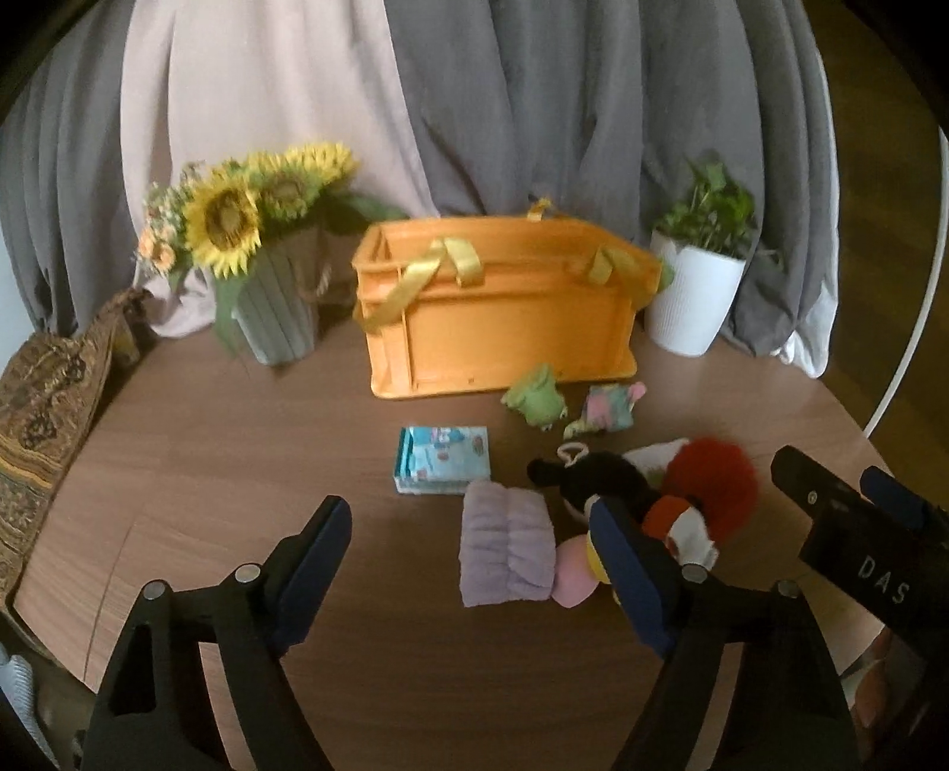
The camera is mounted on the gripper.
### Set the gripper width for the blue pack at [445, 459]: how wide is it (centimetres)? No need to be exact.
Somewhere near 7 centimetres.

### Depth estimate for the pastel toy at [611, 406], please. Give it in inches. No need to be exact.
That's 12 inches.

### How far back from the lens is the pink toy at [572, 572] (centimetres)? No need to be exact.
Estimated at 19 centimetres.

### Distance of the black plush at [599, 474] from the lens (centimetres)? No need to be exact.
The camera is 23 centimetres from the black plush at [599, 474].

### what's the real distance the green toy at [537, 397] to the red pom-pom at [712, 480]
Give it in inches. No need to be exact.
Roughly 6 inches.

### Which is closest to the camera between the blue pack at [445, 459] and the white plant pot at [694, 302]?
Closer: the blue pack

